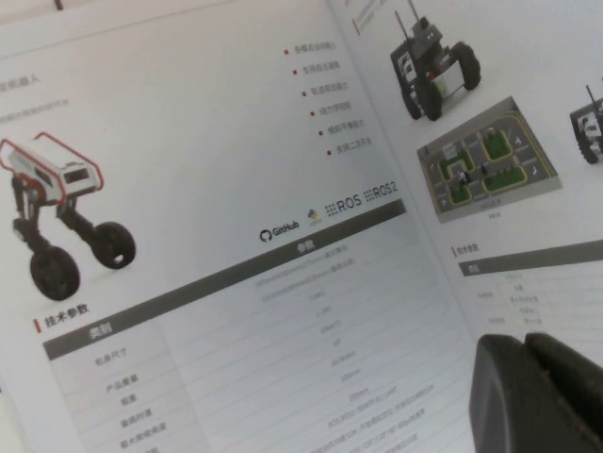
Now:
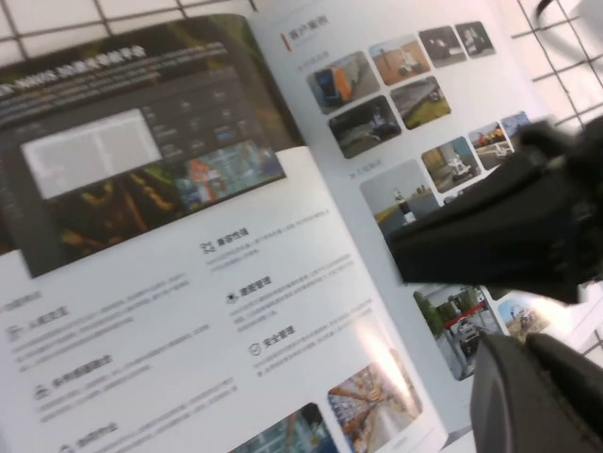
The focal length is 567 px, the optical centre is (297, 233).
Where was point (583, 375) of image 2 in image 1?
on the gripper
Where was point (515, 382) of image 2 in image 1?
on the gripper
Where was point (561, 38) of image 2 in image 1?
out of view
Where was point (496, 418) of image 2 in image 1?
on the gripper
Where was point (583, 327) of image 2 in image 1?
out of view
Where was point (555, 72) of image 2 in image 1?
out of view
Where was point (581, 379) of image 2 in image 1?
on the gripper
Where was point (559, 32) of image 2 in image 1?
out of view
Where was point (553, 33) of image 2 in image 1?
out of view
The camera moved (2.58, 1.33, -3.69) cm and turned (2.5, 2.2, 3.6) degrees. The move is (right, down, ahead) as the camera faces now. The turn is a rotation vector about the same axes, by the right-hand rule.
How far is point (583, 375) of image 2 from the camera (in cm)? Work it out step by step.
Same point in image 1: it moves with the camera, so can't triangulate
Depth by eye ≈ 9.2 cm
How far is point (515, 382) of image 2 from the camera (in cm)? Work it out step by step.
Same point in image 1: it moves with the camera, so can't triangulate
Depth by eye ≈ 9.0 cm
